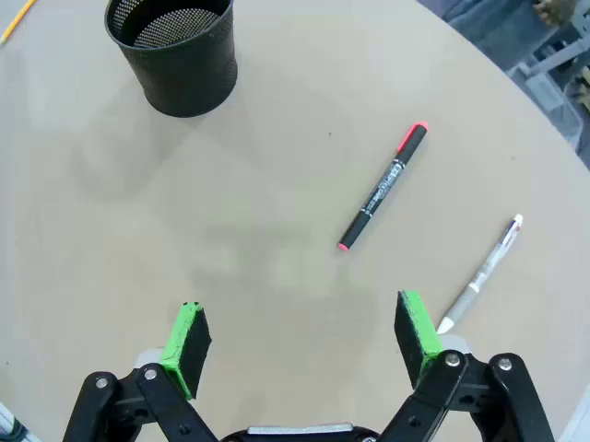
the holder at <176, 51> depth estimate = 15.7 cm
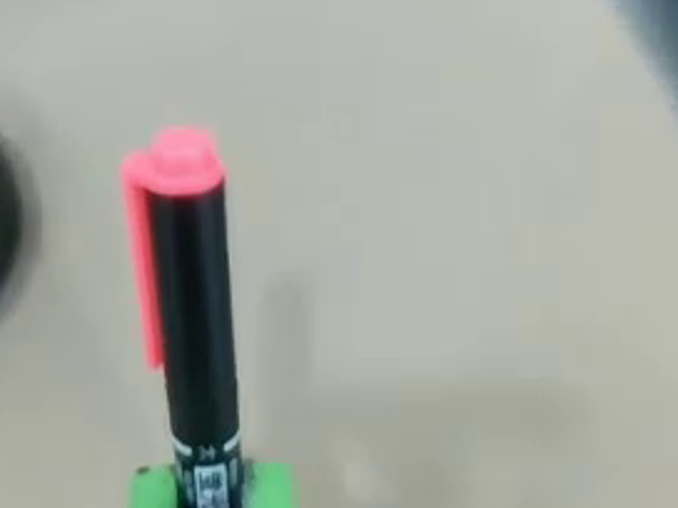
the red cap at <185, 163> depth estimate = 10.7 cm
